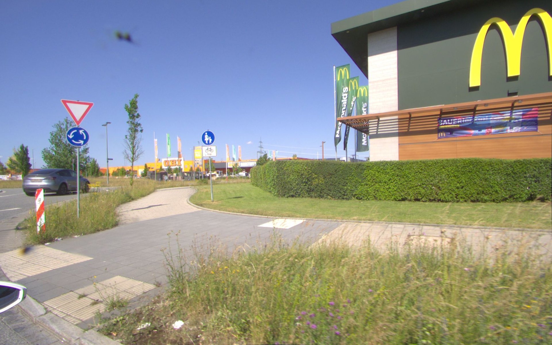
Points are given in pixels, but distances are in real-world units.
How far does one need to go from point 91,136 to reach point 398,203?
414 inches

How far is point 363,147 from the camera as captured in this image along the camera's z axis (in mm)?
30208

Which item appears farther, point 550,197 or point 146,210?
point 146,210

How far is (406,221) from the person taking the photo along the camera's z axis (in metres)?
6.74

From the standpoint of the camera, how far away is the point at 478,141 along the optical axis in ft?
45.5

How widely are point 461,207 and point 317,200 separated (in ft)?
16.2

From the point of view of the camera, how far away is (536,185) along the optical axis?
8285mm

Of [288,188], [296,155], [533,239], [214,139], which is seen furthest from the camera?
[296,155]

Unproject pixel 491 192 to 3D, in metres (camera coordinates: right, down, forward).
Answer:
(6.74, 0.45, 8.85)

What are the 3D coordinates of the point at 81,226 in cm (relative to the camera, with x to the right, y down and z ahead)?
(-477, 114, 691)

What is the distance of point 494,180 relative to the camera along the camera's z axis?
8.74 metres

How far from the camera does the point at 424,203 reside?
9.69 metres

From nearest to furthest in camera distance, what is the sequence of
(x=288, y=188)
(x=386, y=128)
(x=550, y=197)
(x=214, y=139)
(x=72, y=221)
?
(x=72, y=221), (x=550, y=197), (x=214, y=139), (x=288, y=188), (x=386, y=128)

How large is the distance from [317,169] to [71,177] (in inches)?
642

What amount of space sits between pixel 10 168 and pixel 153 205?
74.3m

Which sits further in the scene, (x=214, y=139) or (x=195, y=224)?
(x=214, y=139)

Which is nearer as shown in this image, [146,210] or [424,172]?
[424,172]

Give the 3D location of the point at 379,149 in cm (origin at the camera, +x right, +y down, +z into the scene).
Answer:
(590, -156, 1621)

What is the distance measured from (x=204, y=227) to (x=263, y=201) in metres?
4.99

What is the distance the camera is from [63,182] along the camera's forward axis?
682 inches

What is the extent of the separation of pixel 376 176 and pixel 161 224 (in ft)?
24.9

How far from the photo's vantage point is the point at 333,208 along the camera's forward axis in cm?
945

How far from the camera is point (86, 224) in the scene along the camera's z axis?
6.96 metres
